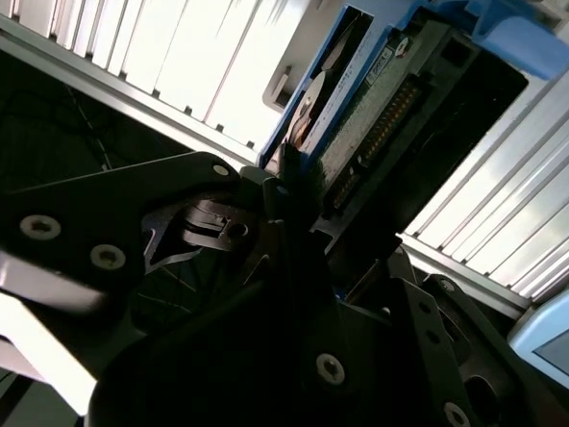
1. Can you tell how far point <145, 117> is from the camera? (in centimetres)
From the viewpoint of this photo, point <145, 117> is 43.6 cm away.
2. How far back from the lens is the disk at pixel <376, 111>? (in centimetres)
The z-distance from the camera to the disk at pixel <376, 111> is 11.4 cm.
3. need distance the disk at pixel <376, 111> to point <8, 51>
(in centimetres)
The distance of the disk at pixel <376, 111> from point <8, 51> is about 46.6 cm.
4. What's the distance to point <8, 51> from the camera position? (in centimetres)
Looking through the camera, point <8, 51> is about 40.9 cm away.
5. Estimate how far from the lens point <561, 256> is. (in centimetres)
The scene depth at point <561, 256> is 48.9 cm.
